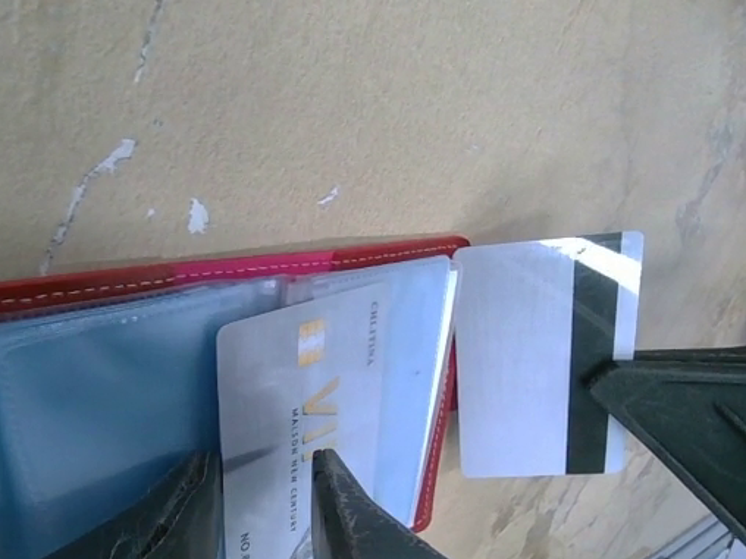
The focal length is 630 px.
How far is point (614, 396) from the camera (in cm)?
19.5
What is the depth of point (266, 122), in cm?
13.7
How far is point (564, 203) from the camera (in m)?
0.22
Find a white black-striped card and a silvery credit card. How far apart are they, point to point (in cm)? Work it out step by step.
White black-striped card: at (549, 289), depth ≈ 18.9 cm
Silvery credit card: at (298, 352), depth ≈ 15.4 cm
Gap in the image plane ≈ 7.8 cm
Depth gap = 18.9 − 15.4 = 3.5 cm
Straight-line distance = √(gap in the image plane² + depth gap²) = √(7.8² + 3.5²) = 8.5 cm
